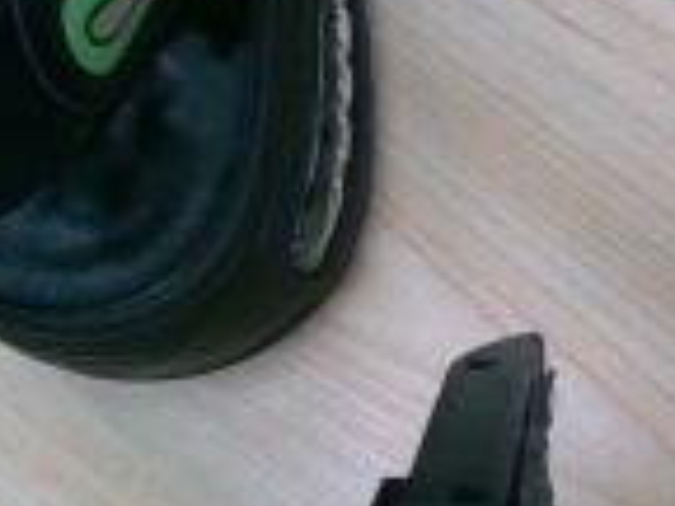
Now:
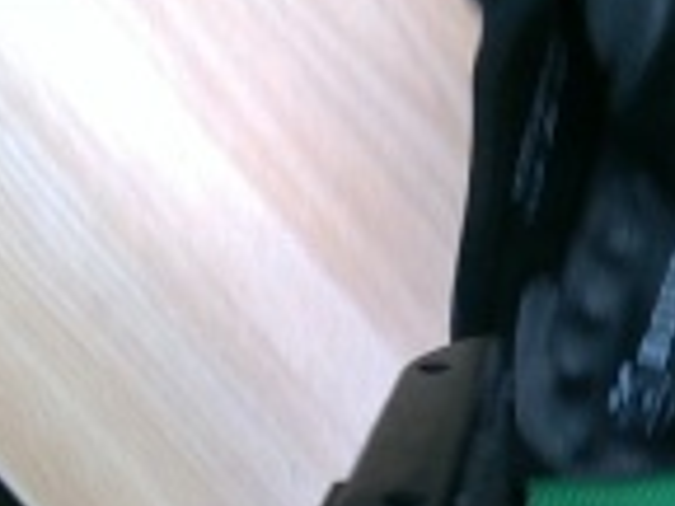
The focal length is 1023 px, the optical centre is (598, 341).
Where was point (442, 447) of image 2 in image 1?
on the gripper
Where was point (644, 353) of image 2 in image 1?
hidden
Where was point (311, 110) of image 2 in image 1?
out of view
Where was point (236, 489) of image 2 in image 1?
out of view
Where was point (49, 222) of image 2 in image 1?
out of view
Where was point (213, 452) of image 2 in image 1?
out of view
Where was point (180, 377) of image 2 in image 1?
out of view
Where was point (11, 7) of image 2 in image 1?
out of view
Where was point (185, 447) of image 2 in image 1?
out of view
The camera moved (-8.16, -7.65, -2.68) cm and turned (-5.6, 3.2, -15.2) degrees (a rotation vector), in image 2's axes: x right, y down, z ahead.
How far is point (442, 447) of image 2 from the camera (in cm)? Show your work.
Match in image 1: it moves with the camera, so can't triangulate
Depth ≈ 7.9 cm
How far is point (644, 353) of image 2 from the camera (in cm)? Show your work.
Match in image 1: hidden, so can't triangulate
Depth ≈ 16.7 cm
